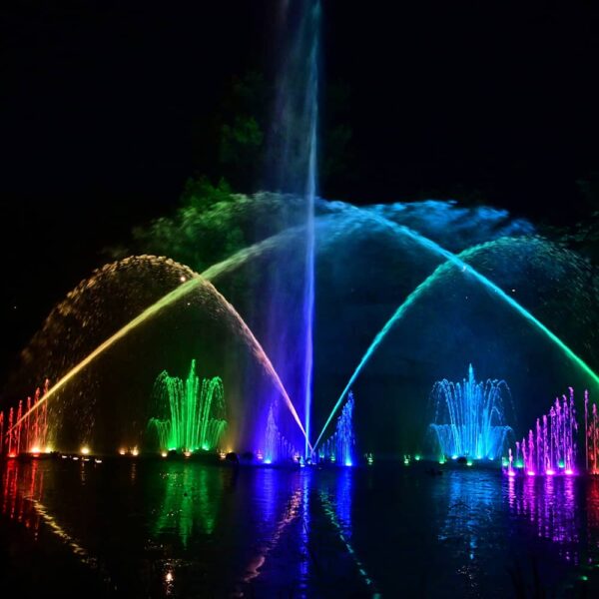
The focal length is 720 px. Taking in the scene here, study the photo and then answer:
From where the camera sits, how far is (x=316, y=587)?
6.28 meters

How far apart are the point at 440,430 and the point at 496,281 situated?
5.93 meters

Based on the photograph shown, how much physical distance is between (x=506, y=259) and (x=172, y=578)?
69.4ft

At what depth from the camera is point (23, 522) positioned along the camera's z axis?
9.26m

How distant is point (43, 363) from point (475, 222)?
62.5 feet

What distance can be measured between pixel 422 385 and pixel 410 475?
40.9ft

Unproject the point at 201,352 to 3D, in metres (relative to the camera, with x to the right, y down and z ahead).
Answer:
(-3.80, 2.06, 27.77)

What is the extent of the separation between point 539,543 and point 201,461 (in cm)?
1262

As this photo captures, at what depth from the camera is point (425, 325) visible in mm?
29562

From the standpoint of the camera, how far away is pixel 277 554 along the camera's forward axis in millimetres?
7516

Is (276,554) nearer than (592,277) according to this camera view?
Yes

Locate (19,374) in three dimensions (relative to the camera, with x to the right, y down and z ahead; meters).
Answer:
(-12.10, 3.26, 31.03)

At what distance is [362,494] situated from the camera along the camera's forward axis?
42.2 feet

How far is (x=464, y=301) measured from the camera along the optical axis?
28.5 m

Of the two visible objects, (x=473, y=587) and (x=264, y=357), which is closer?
(x=473, y=587)

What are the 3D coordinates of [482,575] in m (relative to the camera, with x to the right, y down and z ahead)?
(1.75, 2.64, 6.86)

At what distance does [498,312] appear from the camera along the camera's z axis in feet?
92.4

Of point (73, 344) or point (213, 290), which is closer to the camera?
point (213, 290)

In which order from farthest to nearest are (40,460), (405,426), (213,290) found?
(405,426) → (213,290) → (40,460)

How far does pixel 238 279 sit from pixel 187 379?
242 inches

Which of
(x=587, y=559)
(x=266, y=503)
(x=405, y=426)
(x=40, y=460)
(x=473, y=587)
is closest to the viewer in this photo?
(x=473, y=587)

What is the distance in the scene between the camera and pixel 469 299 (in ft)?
93.3

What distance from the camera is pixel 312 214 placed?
21.7 metres
